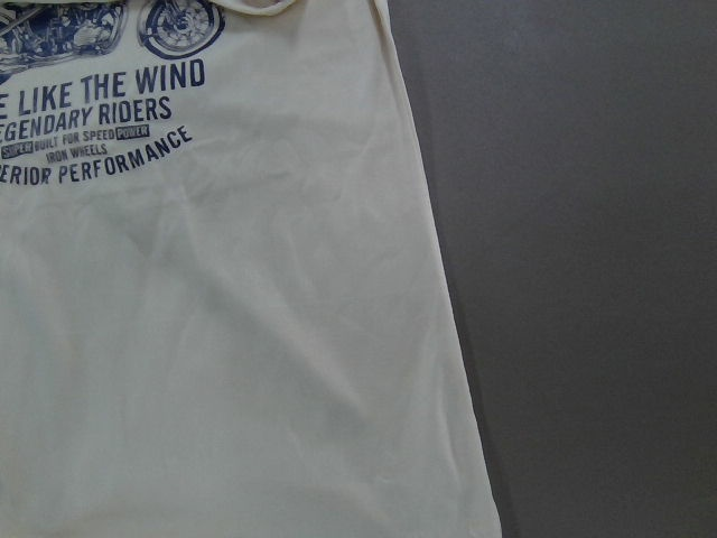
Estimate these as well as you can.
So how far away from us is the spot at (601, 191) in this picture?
It's 273 mm away.
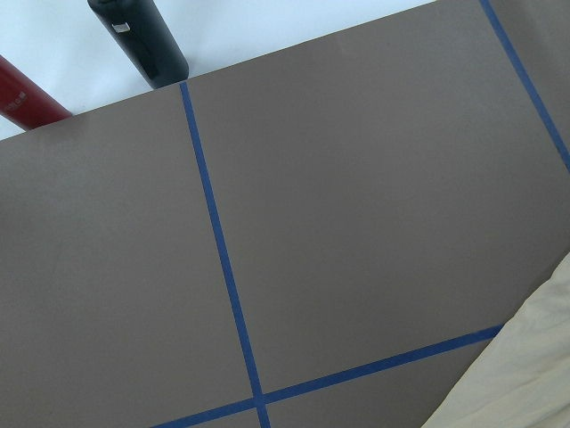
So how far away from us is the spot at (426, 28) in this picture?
It's 524 mm away.
